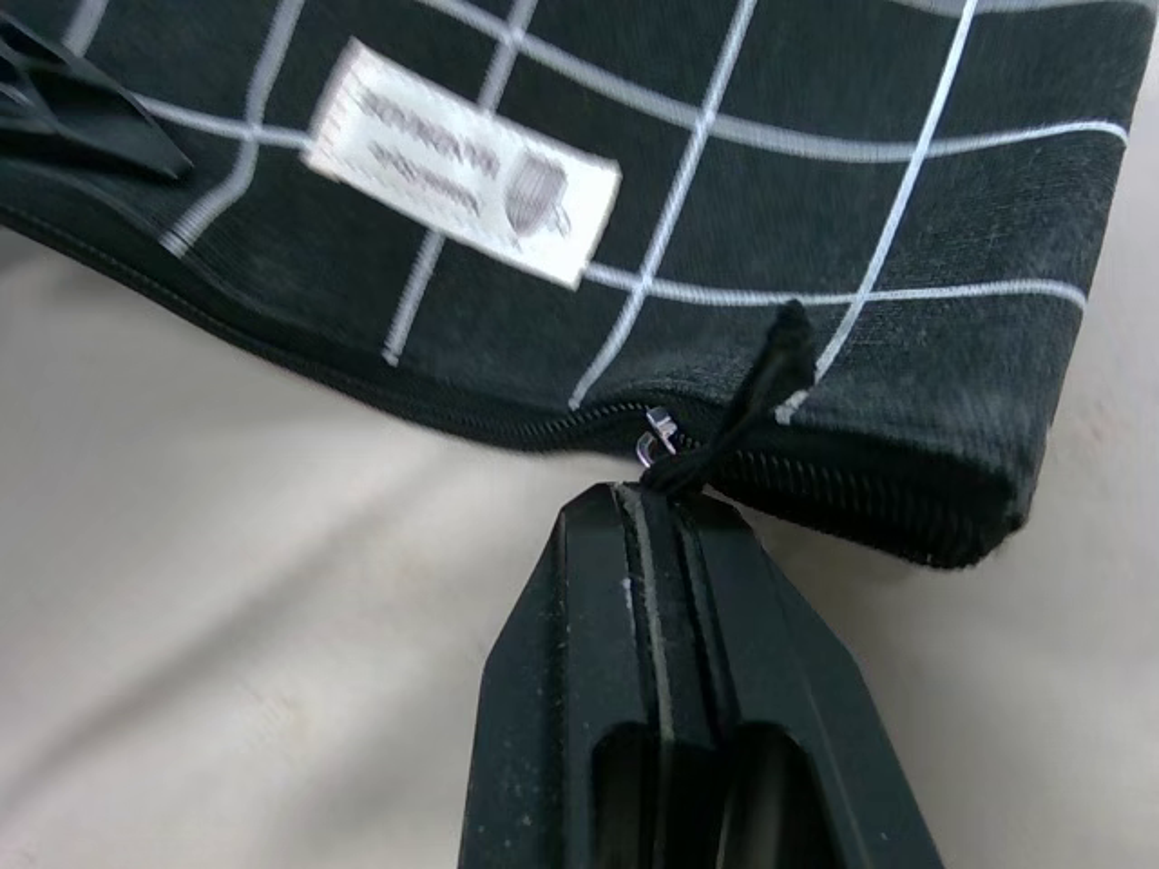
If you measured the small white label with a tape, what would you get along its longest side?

Looks like 52 mm.

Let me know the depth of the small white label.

Depth: 121 mm.

